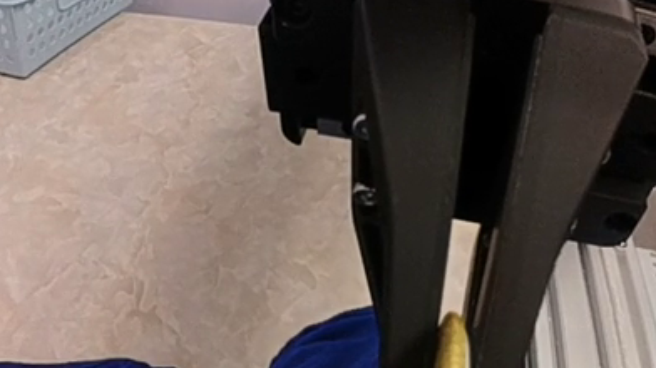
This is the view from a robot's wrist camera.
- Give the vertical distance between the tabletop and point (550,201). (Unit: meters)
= 0.22
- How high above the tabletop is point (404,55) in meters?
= 0.23
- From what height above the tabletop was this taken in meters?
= 0.27
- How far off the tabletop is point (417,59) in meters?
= 0.23
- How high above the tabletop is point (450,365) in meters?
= 0.21
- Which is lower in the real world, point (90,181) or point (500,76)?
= point (90,181)
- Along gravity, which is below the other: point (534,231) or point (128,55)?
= point (128,55)
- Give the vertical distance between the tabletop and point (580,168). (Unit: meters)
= 0.22
